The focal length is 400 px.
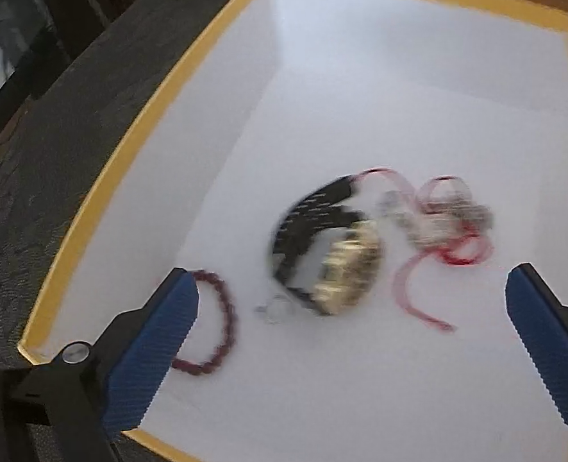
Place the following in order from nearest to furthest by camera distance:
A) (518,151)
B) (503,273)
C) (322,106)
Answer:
(503,273) → (518,151) → (322,106)

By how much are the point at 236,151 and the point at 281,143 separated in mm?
36

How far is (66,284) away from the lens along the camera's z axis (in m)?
0.17

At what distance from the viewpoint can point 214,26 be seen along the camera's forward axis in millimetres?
225

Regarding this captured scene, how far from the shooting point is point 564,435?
7.07 inches

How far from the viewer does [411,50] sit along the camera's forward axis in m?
0.28

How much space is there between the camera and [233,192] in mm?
291

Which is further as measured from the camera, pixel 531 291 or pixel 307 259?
pixel 307 259

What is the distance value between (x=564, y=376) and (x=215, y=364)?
0.21 m

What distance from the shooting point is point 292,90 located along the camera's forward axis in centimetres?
32.7

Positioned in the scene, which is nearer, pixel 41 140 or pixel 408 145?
pixel 408 145

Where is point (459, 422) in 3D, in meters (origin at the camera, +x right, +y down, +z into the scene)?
(0.098, 0.121, 0.201)

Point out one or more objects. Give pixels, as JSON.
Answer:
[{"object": "dark red bead bracelet", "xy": [215, 330]}, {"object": "small silver ring", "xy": [275, 310]}]

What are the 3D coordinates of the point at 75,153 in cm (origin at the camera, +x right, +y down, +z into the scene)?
(-20.5, -6.5, 33.9)

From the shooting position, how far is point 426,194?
268 millimetres

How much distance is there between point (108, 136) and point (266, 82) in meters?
0.16

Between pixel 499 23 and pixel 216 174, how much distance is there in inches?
9.42

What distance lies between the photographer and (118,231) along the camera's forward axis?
205 mm
